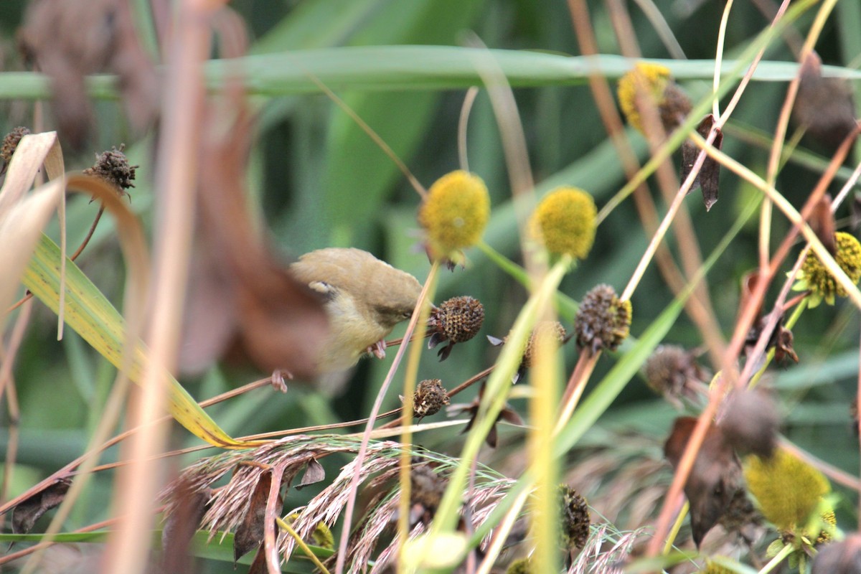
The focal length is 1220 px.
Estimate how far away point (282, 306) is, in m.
0.221
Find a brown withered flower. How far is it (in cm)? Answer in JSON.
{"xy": [705, 475], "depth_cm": 26.5}
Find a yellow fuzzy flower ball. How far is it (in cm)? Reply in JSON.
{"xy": [455, 212], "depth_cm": 25.8}
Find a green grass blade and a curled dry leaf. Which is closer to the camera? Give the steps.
Green grass blade: pixel (109, 333), depth: about 30.4 cm
Curled dry leaf: pixel (244, 270), depth: about 21.5 cm
Comparison: 21.5 < 30.4
Answer: curled dry leaf
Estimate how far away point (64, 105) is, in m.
0.242
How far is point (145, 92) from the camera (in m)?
0.233
